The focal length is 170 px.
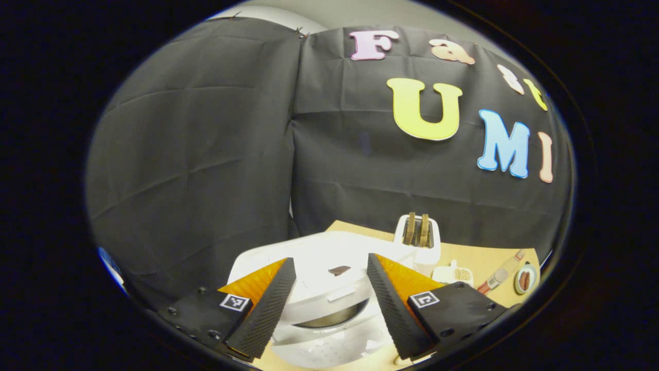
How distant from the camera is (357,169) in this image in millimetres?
753

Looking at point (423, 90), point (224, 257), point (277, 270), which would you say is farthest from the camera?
point (224, 257)

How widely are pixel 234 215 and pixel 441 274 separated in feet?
2.964

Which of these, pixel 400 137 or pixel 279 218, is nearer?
pixel 400 137

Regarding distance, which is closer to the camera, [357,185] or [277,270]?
[277,270]

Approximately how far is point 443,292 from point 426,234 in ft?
1.288

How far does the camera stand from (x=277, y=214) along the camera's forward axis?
899 millimetres

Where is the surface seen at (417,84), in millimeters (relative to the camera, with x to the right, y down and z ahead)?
(379, -511, 515)

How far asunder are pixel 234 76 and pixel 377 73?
2.213ft

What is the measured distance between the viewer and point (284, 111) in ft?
2.593

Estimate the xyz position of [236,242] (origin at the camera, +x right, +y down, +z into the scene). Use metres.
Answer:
(-0.495, 0.329, 0.702)

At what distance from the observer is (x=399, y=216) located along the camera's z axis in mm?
715

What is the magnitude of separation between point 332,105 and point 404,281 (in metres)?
0.835

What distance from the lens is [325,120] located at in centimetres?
76.8

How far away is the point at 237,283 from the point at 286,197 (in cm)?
86.9

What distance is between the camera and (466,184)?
0.538 meters

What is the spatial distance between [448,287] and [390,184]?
0.666 m

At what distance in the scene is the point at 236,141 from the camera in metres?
0.628

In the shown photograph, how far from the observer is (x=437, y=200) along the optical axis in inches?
24.29

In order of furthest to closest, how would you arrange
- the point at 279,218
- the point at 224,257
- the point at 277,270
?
the point at 279,218, the point at 224,257, the point at 277,270

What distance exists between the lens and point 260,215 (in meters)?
0.813

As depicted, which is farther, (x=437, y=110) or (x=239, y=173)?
(x=239, y=173)

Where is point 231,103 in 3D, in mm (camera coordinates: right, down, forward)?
(-446, -419, 542)
